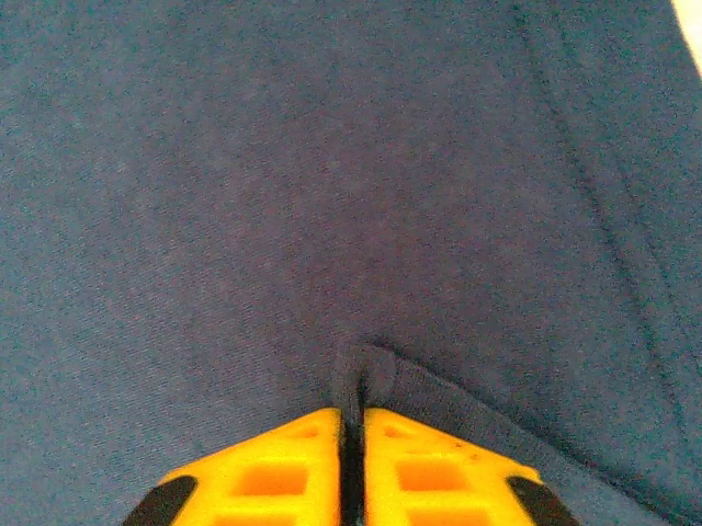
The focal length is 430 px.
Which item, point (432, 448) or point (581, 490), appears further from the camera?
point (581, 490)

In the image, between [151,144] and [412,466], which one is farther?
[151,144]

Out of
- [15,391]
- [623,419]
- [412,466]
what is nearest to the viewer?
[412,466]

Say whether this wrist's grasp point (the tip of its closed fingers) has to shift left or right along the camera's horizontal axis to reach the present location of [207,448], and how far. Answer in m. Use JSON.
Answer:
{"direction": "left", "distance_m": 0.036}

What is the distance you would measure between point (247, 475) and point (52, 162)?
0.09m

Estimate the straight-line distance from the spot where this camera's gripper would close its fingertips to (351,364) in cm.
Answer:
1.4

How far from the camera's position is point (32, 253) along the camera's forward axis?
0.11 m

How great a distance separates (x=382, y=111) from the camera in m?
0.09

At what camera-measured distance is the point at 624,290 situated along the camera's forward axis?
0.291 feet

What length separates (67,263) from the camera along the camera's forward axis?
10.6 centimetres

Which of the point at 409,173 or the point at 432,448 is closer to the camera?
the point at 432,448

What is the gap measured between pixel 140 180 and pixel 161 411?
0.06 meters

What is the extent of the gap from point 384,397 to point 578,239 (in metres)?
0.05

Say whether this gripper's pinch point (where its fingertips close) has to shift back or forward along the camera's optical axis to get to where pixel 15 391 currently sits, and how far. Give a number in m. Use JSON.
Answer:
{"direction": "forward", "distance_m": 0.019}

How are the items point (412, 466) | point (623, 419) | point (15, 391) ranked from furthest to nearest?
1. point (15, 391)
2. point (623, 419)
3. point (412, 466)

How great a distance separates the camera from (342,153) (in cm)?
9.3

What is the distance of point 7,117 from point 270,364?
8.7 centimetres

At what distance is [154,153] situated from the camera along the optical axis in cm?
9.9

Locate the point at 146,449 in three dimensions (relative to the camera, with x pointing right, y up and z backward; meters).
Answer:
(-0.052, -0.047, -0.109)

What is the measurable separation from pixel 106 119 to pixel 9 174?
30 mm

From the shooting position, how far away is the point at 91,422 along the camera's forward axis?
0.11 m

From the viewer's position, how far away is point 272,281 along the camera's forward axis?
0.10m

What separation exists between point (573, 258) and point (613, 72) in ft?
0.12

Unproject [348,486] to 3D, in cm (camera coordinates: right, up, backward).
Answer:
(-0.1, -4.4, -8.7)

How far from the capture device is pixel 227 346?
0.337 ft

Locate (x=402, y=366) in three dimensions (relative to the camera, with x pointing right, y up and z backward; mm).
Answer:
(11, -22, -96)

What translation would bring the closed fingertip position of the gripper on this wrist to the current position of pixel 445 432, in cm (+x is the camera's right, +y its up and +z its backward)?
(2.1, -0.1, -0.3)
